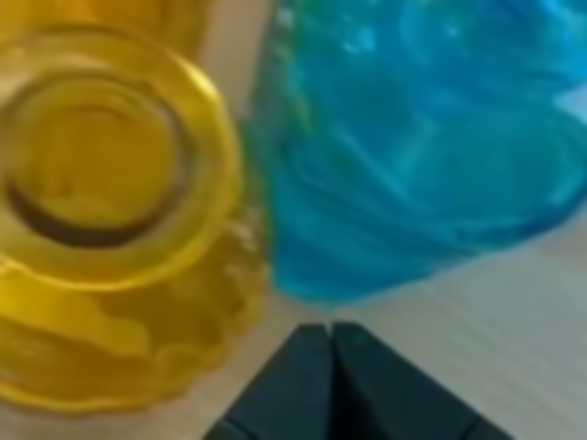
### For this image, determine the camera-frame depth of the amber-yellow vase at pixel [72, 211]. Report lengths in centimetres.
About 9.3 centimetres from the camera.

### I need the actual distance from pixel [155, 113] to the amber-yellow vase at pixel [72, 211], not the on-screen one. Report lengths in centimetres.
About 1.7 centimetres, straight-line.

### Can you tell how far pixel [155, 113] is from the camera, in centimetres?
Looks like 9.8 centimetres.

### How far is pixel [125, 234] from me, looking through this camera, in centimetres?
Depth: 9.3 centimetres.

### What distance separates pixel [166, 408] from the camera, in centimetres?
The camera is 17.8 centimetres from pixel [166, 408].

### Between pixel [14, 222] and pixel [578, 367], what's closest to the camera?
Pixel [14, 222] is the nearer one.

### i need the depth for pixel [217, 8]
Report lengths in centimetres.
About 22.3 centimetres from the camera.

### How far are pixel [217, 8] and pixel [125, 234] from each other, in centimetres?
Approximately 14.6 centimetres.

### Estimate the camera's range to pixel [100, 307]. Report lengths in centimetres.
The camera is 9.2 centimetres from pixel [100, 307].

